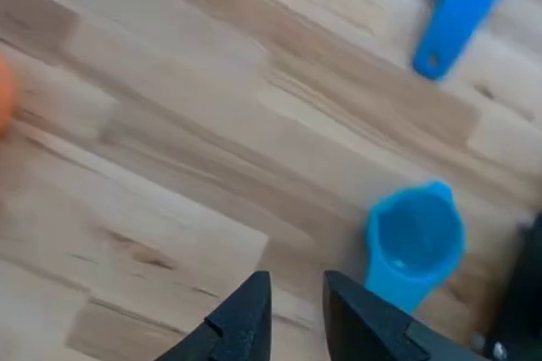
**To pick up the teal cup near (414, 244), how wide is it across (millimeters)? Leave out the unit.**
73

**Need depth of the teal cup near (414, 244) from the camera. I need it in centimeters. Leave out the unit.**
30.2

